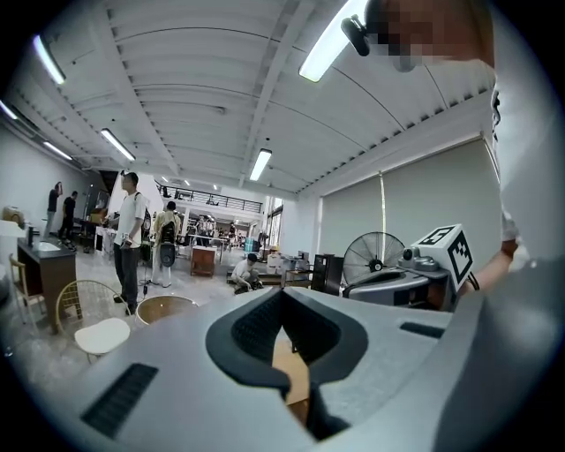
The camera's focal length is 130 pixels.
[INFO] the spot at (227, 163) distance to camera (m): 3.0
[INFO] the spot at (240, 239) depth (m): 5.2
[INFO] camera proximity the spot at (253, 161) vs the spot at (225, 111): spot at (225, 111)
[INFO] the spot at (346, 181)/the spot at (367, 113) closer to camera: spot at (367, 113)
